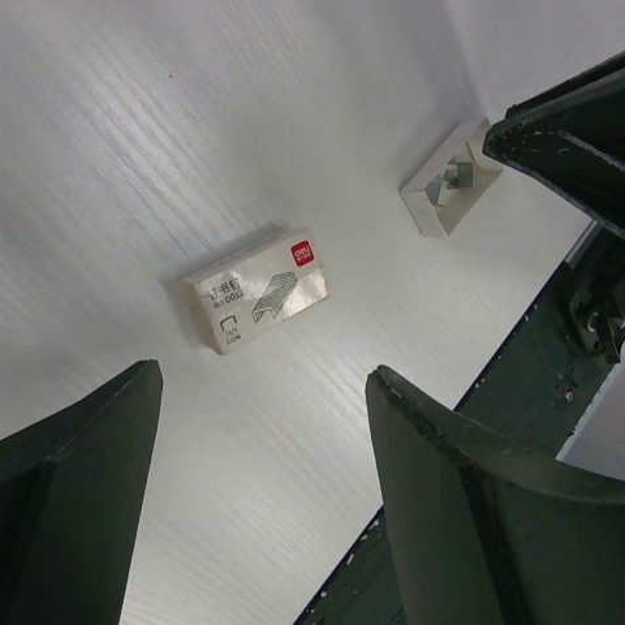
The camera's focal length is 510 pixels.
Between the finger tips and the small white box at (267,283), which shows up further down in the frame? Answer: The finger tips
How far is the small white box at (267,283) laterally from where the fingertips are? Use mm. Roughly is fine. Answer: Right: 2 mm
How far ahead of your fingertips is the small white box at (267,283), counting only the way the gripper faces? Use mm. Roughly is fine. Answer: 50 mm
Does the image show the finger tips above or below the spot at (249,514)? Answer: Above
